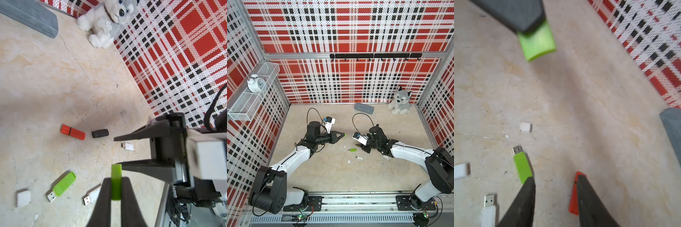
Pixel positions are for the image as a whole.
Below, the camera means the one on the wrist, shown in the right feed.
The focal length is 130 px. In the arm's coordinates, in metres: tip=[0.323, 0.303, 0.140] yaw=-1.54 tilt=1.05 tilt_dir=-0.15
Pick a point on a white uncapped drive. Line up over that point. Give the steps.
White uncapped drive: pixel (488, 213)
Where the gripper would land: (530, 192)
Error right in the image ≈ -0.053 m
Error up in the image ≈ -0.023 m
Image right, in the arm's axes = (cos(yaw), sin(yaw)) = (cos(-1.54), sin(-1.54)) = (0.031, -1.000)
Image up, in the arm's axes = (-sin(yaw), cos(yaw)) = (1.000, 0.031)
Move = error right × image right + error up × image up = -0.053 × (0.031, -1.000) + (-0.023) × (1.000, 0.031) = (-0.025, 0.052) m
Target = tip + move = (0.323, 0.303) + (-0.025, 0.052) = (0.298, 0.355) m
Length of the move = √((-0.025)² + 0.052²) = 0.058 m
Lined up before moving (within 0.02 m)? 0.058 ≥ 0.02, so no
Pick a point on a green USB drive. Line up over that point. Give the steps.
Green USB drive: pixel (522, 166)
Where the gripper would land: (530, 192)
Error right in the image ≈ -0.018 m
Error up in the image ≈ 0.033 m
Image right, in the arm's axes = (cos(yaw), sin(yaw)) = (cos(-1.54), sin(-1.54)) = (0.031, -1.000)
Image up, in the arm's axes = (-sin(yaw), cos(yaw)) = (1.000, 0.031)
Move = error right × image right + error up × image up = -0.018 × (0.031, -1.000) + 0.033 × (1.000, 0.031) = (0.032, 0.019) m
Target = tip + move = (0.323, 0.303) + (0.032, 0.019) = (0.355, 0.322) m
Length of the move = √(0.032² + 0.019²) = 0.037 m
Lined up before moving (within 0.02 m)? 0.037 ≥ 0.02, so no
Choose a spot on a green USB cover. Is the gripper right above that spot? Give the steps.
Green USB cover: pixel (538, 43)
Where the gripper would land: (530, 192)
Error right in the image ≈ -0.030 m (as if seen from straight overhead; perspective puts the point's pixel right of the landing spot)
Error up in the image ≈ 0.059 m
Image right, in the arm's axes = (cos(yaw), sin(yaw)) = (cos(-1.54), sin(-1.54)) = (0.031, -1.000)
Image up, in the arm's axes = (-sin(yaw), cos(yaw)) = (1.000, 0.031)
Move = error right × image right + error up × image up = -0.030 × (0.031, -1.000) + 0.059 × (1.000, 0.031) = (0.058, 0.032) m
Target = tip + move = (0.323, 0.303) + (0.058, 0.032) = (0.381, 0.335) m
Length of the move = √(0.058² + 0.032²) = 0.066 m
Lined up (within 0.02 m)? 0.066 ≥ 0.02, so no
